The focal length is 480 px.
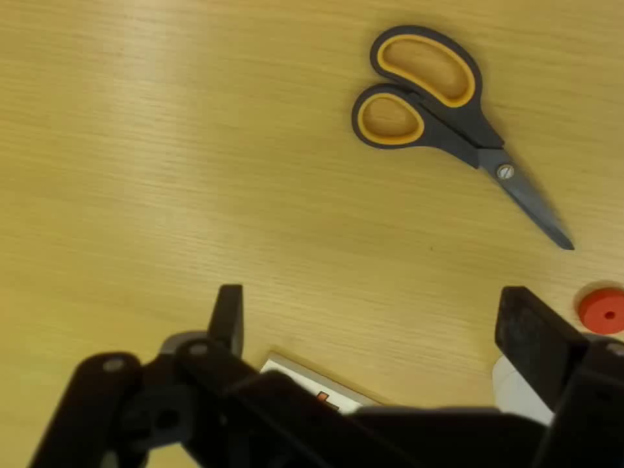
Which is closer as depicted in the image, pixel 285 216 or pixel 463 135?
pixel 463 135

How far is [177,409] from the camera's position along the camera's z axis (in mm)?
111

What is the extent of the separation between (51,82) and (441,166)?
280mm

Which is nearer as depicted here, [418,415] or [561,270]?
[418,415]

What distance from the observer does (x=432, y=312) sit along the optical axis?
0.390m

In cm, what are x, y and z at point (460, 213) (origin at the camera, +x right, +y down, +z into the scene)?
(10.5, -1.4, 34.5)

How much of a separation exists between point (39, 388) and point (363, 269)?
14.97 inches

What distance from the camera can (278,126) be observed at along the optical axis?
32.8cm

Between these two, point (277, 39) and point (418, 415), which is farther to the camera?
point (277, 39)

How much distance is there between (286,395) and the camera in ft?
0.298

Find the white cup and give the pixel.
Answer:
(518, 390)

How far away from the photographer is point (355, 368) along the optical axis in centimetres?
42.9

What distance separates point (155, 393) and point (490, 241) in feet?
0.976

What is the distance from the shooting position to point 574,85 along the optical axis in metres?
0.296

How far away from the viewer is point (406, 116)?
0.312 meters

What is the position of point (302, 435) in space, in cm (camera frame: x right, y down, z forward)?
(-0.2, 3.4, 8.1)

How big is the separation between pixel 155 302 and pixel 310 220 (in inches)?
6.56

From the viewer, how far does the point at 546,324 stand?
0.135 metres
